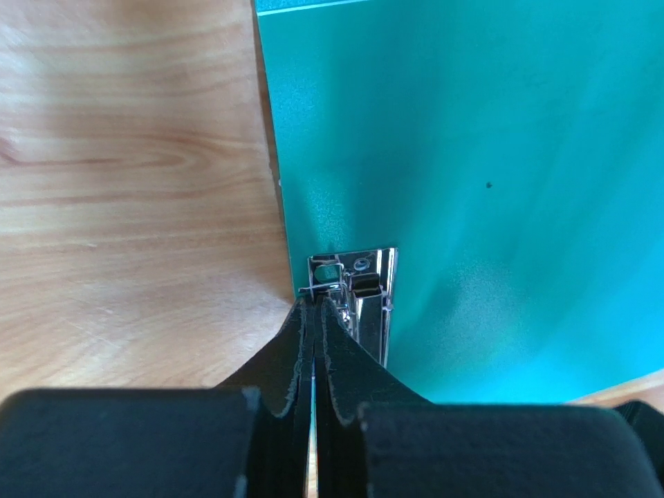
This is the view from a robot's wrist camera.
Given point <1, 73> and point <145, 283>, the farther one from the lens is point <145, 283>.
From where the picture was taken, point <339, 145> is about 12cm away.
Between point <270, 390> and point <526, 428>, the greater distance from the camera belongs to point <270, 390>.
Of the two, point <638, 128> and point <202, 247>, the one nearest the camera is point <202, 247>.
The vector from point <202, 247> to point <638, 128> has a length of 15cm.
